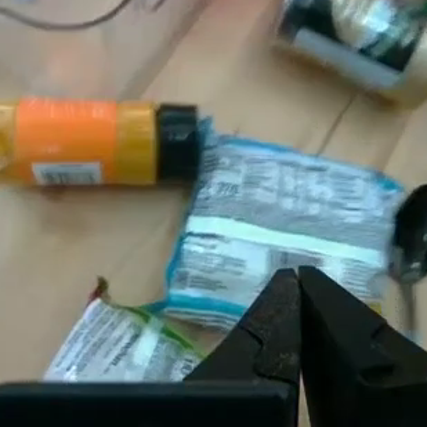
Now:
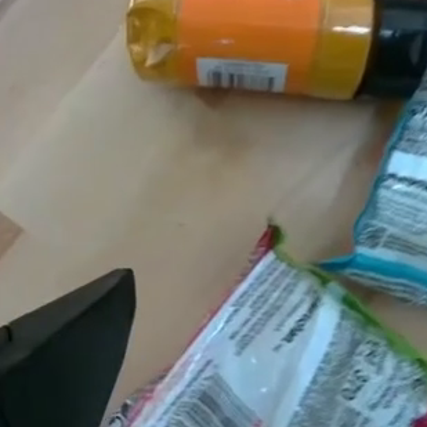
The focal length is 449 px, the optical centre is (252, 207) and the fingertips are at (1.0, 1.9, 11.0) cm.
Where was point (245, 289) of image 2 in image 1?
[77, 329]
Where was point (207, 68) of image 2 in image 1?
[41, 170]
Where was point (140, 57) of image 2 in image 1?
out of view
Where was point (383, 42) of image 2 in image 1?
[163, 141]
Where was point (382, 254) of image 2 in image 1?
[190, 293]
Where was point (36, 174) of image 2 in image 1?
out of view
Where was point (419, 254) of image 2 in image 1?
[217, 288]
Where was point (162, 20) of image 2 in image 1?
[2, 139]
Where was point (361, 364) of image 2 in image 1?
[177, 375]
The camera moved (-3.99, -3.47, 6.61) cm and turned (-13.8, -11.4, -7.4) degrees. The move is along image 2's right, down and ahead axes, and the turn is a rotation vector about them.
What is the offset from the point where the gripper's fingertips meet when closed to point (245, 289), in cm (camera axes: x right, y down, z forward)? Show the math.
In image 1: (77, 329)
Lens distortion: small
Without the rotation = (77, 329) rotated by (13.8, 11.4, 7.4) degrees = (171, 199)
Shift in y = 199 - 289 = -90 px
Pixels from centre = 199 - 207 = -8 px
Depth = (focal length * move down - pixels from centre * move ahead) / shift = (449 * (-3.47) - (-8) * 6.61) / (-90) = (-1558.03 - (-52.88)) / (-90) = -1505.15 / (-90) = 16.7 cm
Right of the camera = (x - centre x) * depth / focal length = (245 - 252) * 16.7 / 449 = -0.3 cm
Down from the camera = (y - centre y) * depth / focal length = (289 - 207) * 16.7 / 449 = 3.0 cm
Offset = (right, down, depth) - fingertips = (-0.3, 3.0, 16.7) - (1.0, 1.9, 11.0) = (-1.3, 1.1, 5.7) cm
Between the fingers? no
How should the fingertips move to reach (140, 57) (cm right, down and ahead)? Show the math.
In image 1: out of view, so can't triangulate
Estimated depth: about 17.0 cm
Right of the camera = (x - centre x) * depth / focal length = (140 - 252) * 17.0 / 449 = -4.2 cm
Down from the camera = (y - centre y) * depth / focal length = (57 - 207) * 17.0 / 449 = -5.7 cm
Offset = (right, down, depth) - fingertips = (-4.2, -5.7, 17.0) - (1.0, 1.9, 11.0) = (-5.2, -7.6, 6.0) cm
Between the fingers? no
